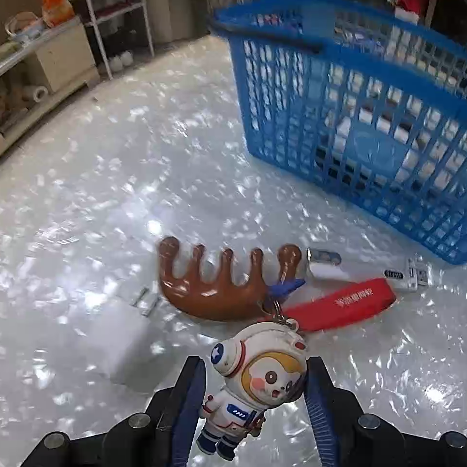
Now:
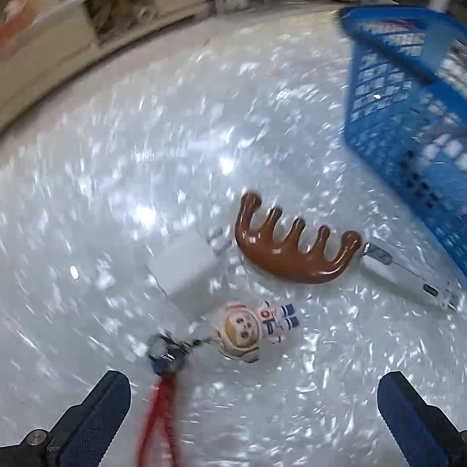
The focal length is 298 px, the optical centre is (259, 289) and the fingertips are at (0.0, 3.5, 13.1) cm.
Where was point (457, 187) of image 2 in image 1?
[385, 154]
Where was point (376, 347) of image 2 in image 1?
[357, 357]
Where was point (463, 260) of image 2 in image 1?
[416, 231]
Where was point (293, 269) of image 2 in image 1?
[235, 306]
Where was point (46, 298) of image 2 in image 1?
out of view
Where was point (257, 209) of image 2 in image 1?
[177, 254]
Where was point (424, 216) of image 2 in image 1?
[359, 201]
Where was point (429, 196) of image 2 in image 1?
[358, 177]
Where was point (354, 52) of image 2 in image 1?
[234, 51]
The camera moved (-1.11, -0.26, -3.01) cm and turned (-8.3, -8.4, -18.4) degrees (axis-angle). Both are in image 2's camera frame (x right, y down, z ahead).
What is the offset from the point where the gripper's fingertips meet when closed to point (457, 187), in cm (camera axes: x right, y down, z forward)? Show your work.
Same point in image 1: (385, 154)
Lens distortion: too large to triangulate
Estimated depth ≈ 16.7 cm
Right of the camera ≈ 14.1 cm
Down from the camera ≈ -7.2 cm
Offset = (right, down, depth) - fingertips = (14.1, -7.2, 16.7) - (0.0, 3.5, 13.1) = (14.1, -10.7, 3.6) cm
If I closed now, would that point be between the fingertips? no
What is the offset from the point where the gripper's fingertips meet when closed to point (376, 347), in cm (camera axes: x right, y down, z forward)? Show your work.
Same point in image 1: (357, 357)
Lens distortion: small
With the camera's turn undone = (357, 357) rotated by (8.3, 8.4, 18.4) degrees = (383, 351)
Shift in x = 383 - 376 = 7 px, too small to triangulate
Estimated depth ≈ 22.0 cm
Right of the camera ≈ 9.3 cm
Down from the camera ≈ 4.6 cm
Offset = (right, down, depth) - fingertips = (9.3, 4.6, 22.0) - (0.0, 3.5, 13.1) = (9.3, 1.1, 8.9) cm
If I closed now, would that point be between the fingertips? no
